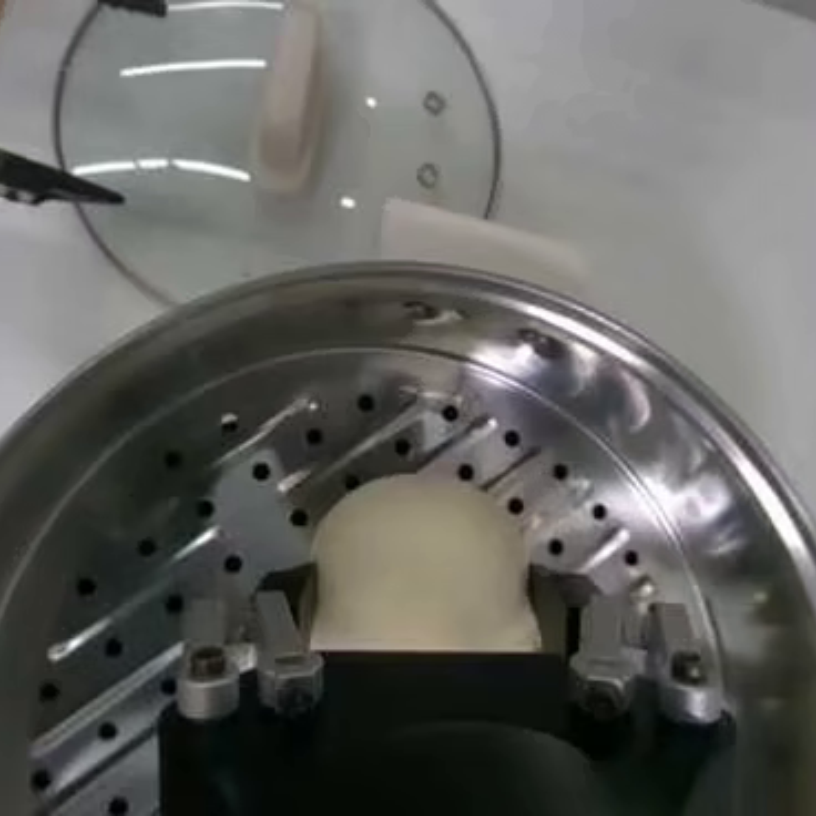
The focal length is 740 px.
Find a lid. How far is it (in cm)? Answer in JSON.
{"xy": [167, 74], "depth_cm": 46.5}
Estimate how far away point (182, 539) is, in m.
0.266
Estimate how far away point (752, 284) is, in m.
0.509
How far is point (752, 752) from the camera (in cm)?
23.7
